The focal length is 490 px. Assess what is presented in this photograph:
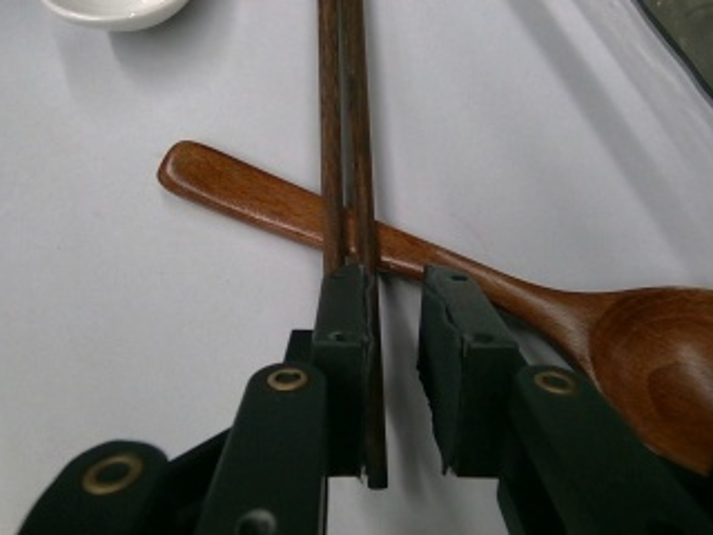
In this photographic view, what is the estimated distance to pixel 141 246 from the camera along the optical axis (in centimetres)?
13.3

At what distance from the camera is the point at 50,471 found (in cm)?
11.8

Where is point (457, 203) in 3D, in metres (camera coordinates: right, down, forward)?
(0.027, -0.017, 0.130)

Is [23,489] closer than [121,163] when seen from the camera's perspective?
Yes

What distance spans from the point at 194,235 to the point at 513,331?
88 millimetres

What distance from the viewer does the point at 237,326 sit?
0.410 ft

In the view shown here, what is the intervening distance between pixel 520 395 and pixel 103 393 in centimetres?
10.5

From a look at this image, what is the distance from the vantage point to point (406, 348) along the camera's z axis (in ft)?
0.35

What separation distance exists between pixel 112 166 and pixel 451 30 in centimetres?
10.8

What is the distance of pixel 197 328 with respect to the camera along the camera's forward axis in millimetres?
126

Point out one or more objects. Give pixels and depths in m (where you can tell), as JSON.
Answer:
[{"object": "chopsticks", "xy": [350, 143], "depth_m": 0.124}, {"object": "wooden spoon", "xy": [495, 302]}]

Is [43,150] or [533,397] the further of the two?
[43,150]

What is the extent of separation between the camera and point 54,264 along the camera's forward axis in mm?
133

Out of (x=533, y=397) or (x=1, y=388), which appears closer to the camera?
(x=533, y=397)

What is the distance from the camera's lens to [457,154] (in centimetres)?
13.3

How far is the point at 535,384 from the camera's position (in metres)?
0.07

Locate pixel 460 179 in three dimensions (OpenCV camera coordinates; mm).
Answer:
(28, -24, 131)

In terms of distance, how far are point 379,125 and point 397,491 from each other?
0.10 meters
